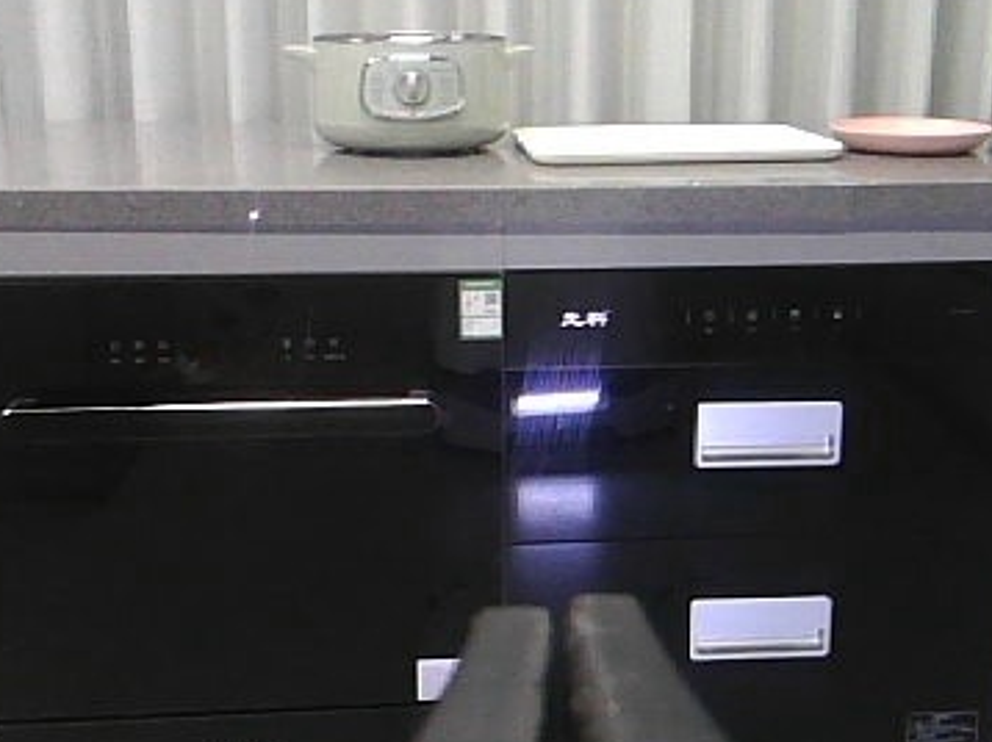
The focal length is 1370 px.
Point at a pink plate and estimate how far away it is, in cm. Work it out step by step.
Pixel: (921, 137)
Edge pixels: (835, 134), (990, 134)
Apparent size = 990 - 835 = 155 px
True size ≈ 18.1 cm
Distance = focal length × true size / apparent size = 1370 × 18.1 / 155 = 160.0 cm
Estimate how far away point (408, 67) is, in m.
1.563
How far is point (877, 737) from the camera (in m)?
1.632
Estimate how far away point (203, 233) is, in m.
1.397
